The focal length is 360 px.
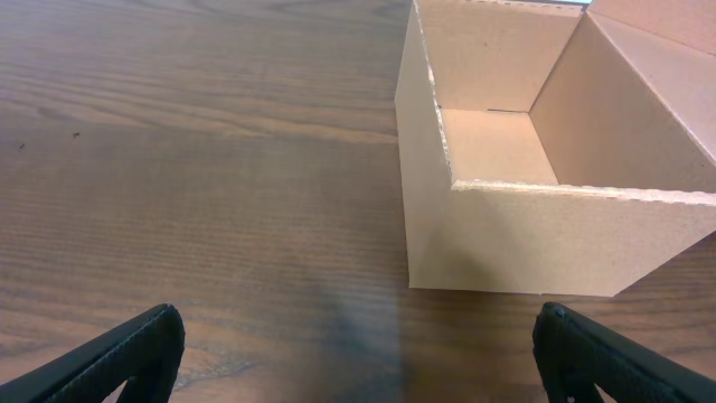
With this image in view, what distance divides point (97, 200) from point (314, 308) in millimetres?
179

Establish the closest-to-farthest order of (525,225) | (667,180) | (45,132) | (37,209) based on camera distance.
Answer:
(525,225) < (667,180) < (37,209) < (45,132)

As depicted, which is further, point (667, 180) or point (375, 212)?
point (375, 212)

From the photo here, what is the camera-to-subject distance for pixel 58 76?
0.347 metres

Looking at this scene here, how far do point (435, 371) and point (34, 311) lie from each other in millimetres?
234

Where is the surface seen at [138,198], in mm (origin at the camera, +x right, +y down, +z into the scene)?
(-158, -1, 263)

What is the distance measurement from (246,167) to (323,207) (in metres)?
0.074

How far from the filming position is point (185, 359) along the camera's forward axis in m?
0.198

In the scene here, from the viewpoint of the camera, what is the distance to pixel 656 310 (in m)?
0.232

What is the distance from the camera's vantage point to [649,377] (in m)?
0.060

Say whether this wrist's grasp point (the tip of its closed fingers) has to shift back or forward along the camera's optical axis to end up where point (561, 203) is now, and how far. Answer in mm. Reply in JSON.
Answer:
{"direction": "forward", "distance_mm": 64}

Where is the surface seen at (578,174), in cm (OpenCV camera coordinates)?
(17.1, -2.0, 27.4)

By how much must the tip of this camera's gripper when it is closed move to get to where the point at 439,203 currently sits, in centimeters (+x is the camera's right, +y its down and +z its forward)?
(4.0, -3.3, 7.7)

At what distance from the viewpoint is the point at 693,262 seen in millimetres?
257

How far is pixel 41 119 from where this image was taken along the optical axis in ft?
1.013

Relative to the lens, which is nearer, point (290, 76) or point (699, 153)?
point (699, 153)

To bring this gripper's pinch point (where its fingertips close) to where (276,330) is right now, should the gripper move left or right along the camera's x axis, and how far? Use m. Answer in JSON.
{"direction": "left", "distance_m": 0.045}

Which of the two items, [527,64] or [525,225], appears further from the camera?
[527,64]

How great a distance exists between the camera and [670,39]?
27.8cm

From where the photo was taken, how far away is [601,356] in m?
0.068

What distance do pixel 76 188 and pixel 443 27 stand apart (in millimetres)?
305

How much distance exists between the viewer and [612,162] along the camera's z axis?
0.787 feet

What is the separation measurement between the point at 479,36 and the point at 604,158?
0.438 ft

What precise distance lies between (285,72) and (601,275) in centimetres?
32.4

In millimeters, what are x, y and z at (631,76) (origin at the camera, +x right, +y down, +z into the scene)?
(176, -79, 229)

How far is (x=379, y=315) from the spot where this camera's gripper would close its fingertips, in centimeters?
13.1

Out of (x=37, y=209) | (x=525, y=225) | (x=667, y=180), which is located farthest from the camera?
(x=37, y=209)
